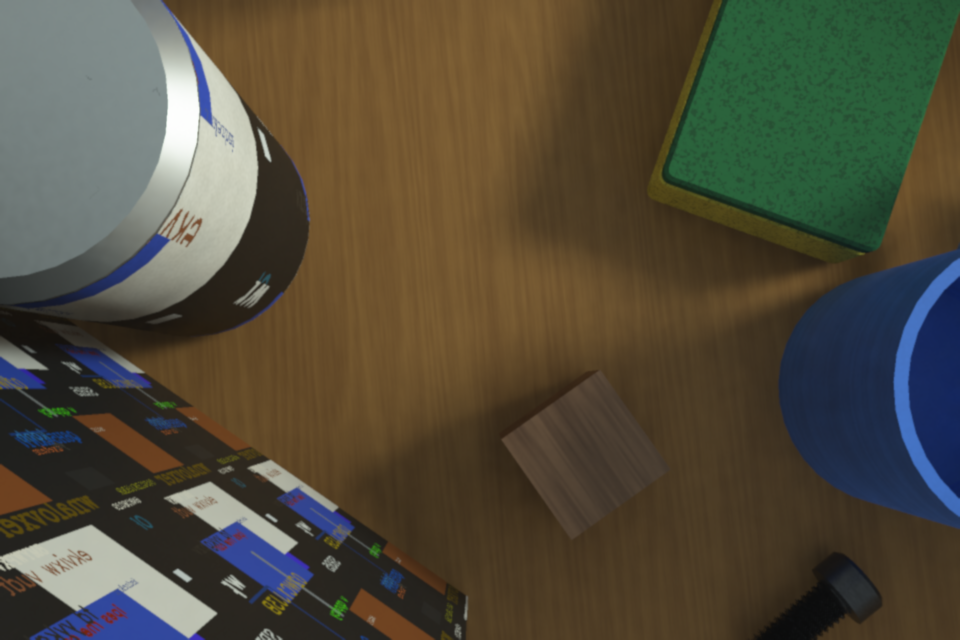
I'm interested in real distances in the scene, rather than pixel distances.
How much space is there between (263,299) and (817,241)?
0.497 feet

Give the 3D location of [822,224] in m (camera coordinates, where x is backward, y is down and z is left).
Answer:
(-0.260, -0.025, -0.090)

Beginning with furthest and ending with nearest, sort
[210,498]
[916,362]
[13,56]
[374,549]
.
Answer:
[916,362] → [374,549] → [210,498] → [13,56]

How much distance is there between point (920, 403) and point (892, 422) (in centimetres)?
8.2

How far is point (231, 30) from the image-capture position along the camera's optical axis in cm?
29.4

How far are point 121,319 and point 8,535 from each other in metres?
0.089

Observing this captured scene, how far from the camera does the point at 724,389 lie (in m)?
0.287

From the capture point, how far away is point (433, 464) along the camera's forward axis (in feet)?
0.937

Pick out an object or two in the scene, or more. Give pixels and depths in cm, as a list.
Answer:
- block [584,452]: 25.5 cm

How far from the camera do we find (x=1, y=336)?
222 millimetres

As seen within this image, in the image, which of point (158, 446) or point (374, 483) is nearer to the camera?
point (158, 446)

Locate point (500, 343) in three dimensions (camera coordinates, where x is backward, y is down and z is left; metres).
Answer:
(-0.288, 0.007, -0.006)

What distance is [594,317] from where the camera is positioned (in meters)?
0.288

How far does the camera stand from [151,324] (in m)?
0.233

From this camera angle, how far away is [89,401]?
0.219 m

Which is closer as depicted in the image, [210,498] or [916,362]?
[210,498]

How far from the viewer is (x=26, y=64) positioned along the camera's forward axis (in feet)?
0.553

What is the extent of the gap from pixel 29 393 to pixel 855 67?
0.216 metres
